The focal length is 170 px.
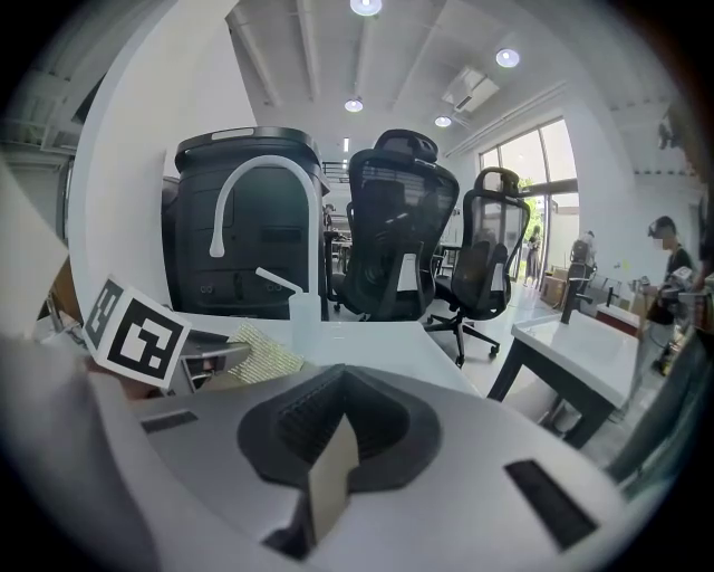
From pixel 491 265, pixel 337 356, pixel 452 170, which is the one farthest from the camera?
pixel 452 170

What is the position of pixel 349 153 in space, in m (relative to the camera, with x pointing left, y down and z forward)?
(0.018, -3.899, 4.270)

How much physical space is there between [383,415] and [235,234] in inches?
21.56

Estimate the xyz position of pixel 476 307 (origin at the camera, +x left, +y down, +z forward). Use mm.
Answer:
(-710, 129, 811)

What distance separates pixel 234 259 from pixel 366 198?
48.3 cm

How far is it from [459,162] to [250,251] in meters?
6.89

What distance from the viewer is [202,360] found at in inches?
5.52

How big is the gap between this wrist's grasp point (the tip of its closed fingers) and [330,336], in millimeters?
247

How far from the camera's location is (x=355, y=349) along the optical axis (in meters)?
0.32

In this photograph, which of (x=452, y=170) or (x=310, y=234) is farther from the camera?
(x=452, y=170)

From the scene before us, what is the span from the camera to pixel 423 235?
667 millimetres

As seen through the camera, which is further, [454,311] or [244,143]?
[454,311]

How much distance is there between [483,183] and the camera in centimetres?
67.2

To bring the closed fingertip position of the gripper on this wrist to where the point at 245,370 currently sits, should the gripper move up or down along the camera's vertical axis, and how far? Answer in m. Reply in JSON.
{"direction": "down", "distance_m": 0.077}

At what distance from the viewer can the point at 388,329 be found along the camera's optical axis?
37.3cm

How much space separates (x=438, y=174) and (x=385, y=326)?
62.0 centimetres

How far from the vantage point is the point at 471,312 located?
85.9cm

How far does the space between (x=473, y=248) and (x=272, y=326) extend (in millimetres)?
979

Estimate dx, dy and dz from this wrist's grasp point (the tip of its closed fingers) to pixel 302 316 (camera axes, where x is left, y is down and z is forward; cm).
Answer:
(7.3, 0.1, 16.8)

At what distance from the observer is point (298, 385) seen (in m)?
0.08

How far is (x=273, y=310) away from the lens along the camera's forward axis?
1.686 ft

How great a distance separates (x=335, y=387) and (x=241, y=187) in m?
0.56

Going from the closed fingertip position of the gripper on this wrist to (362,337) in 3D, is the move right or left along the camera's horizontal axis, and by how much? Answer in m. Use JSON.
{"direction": "right", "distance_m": 0.031}

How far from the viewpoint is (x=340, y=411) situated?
0.318 feet

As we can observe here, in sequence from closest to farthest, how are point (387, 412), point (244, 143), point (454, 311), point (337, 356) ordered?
point (387, 412) → point (337, 356) → point (244, 143) → point (454, 311)

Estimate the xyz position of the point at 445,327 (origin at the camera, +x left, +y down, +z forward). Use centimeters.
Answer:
(-72.5, 32.9, 116.2)

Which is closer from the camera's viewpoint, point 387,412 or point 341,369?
point 387,412
